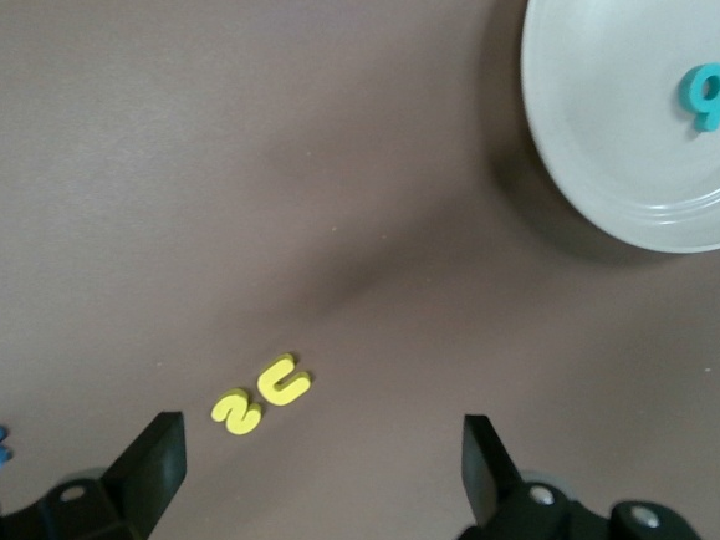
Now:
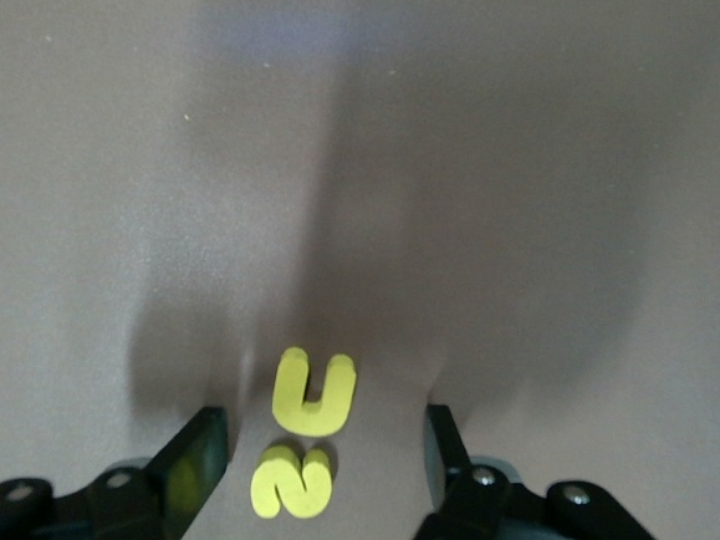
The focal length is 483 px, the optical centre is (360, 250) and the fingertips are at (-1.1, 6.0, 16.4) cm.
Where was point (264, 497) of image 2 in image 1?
[222, 412]
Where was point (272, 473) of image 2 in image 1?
[233, 402]
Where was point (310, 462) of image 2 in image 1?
[252, 408]
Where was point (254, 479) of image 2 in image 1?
[223, 399]
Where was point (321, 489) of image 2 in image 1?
[252, 421]
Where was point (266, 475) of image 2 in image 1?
[228, 402]
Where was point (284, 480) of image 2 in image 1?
[236, 408]
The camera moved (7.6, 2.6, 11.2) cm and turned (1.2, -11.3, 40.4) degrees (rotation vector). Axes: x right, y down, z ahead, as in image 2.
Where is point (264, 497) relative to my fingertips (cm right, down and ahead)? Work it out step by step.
Same point in image 1: (222, 412)
Lens distortion: small
With the camera's turn undone = (222, 412) rotated by (-1.2, 11.3, -40.4) degrees = (452, 439)
Shift in x = 452 − 264 = 188 px
Pixels from centre = 452 − 360 = 92 px
Depth = (focal length × move right − pixels from centre × move ahead) / shift = (483 × 7.6 − 92 × 11.2) / 188 = (3670.8 − 1030.4) / 188 = 2640.4 / 188 = 14.0 cm
Right of the camera = (x − centre x) × depth / focal length = (264 − 360) × 14.0 / 483 = -2.8 cm
Down from the camera = (y − centre y) × depth / focal length = (497 − 250) × 14.0 / 483 = 7.2 cm
Offset = (right, down, depth) − fingertips = (-2.8, 7.2, 14.0) − (-1.1, 6.0, 16.4) = (-1.7, 1.2, -2.4) cm
Would the fingertips close on that exact spot? yes
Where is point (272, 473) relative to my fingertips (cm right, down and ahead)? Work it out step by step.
Same point in image 1: (233, 402)
Lens distortion: small
With the camera's turn undone = (233, 402) rotated by (-1.2, 11.3, -40.4) degrees = (453, 425)
Shift in x = 453 − 272 = 181 px
Pixels from centre = 453 − 360 = 93 px
Depth = (focal length × move right − pixels from centre × move ahead) / shift = (483 × 7.6 − 93 × 11.2) / 181 = (3670.8 − 1041.6) / 181 = 2629.2 / 181 = 14.5 cm
Right of the camera = (x − centre x) × depth / focal length = (272 − 360) × 14.5 / 483 = -2.6 cm
Down from the camera = (y − centre y) × depth / focal length = (473 − 250) × 14.5 / 483 = 6.7 cm
Offset = (right, down, depth) − fingertips = (-2.6, 6.7, 14.5) − (-1.1, 6.0, 16.4) = (-1.5, 0.7, -1.9) cm
Would the fingertips close on that exact spot? yes
